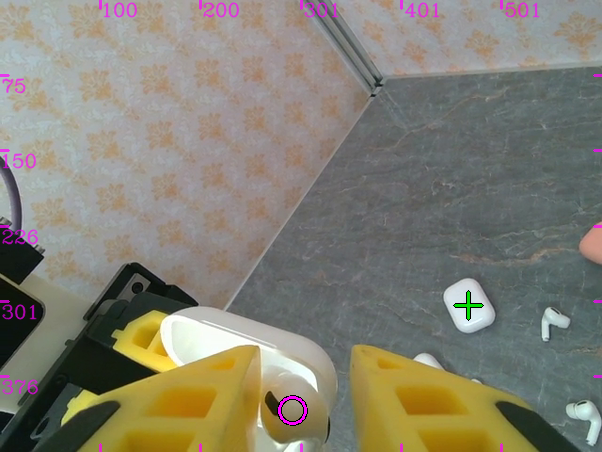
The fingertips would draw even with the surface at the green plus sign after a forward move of 257 millimeters.
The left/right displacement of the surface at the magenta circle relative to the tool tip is 3 millimeters to the left.
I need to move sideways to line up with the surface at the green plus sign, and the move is 182 millimeters to the right.
